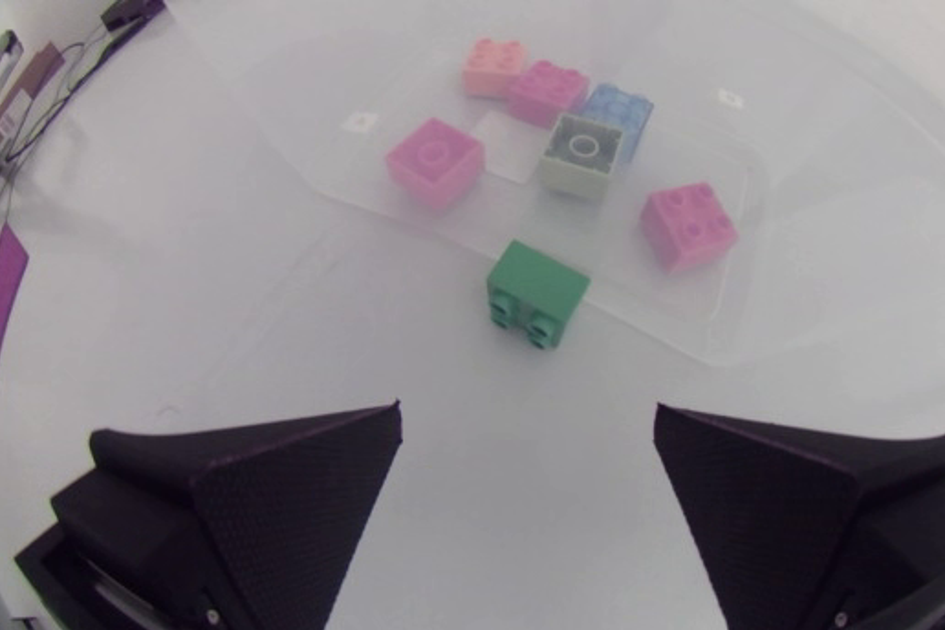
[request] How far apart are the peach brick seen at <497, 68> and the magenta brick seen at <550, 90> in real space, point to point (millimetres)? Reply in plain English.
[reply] A straight line from the peach brick seen at <497, 68> to the magenta brick seen at <550, 90> would be 34 millimetres long.
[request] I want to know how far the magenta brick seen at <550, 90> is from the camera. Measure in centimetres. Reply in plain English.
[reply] The distance from the camera to the magenta brick seen at <550, 90> is 19.0 centimetres.
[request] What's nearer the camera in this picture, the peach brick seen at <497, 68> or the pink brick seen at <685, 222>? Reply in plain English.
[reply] When the peach brick seen at <497, 68> and the pink brick seen at <685, 222> are compared by distance to the camera, the closer is the pink brick.
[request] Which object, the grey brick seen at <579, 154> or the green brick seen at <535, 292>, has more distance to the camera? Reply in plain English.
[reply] Between the green brick seen at <535, 292> and the grey brick seen at <579, 154>, the one that lies farther from the camera is the grey brick.
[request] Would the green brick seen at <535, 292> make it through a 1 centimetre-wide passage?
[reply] No
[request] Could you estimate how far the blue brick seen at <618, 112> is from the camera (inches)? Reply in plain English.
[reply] The depth of the blue brick seen at <618, 112> is 7.3 inches.
